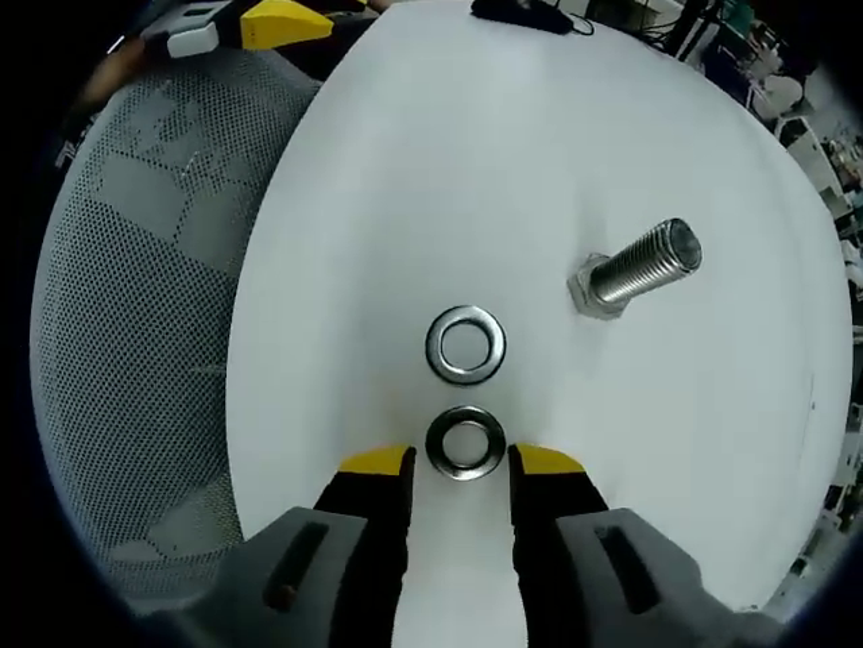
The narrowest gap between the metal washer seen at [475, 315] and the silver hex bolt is 4cm.
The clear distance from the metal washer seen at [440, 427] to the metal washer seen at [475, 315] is 1cm.
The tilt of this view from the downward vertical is 9°.
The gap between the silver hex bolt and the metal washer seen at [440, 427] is 6cm.
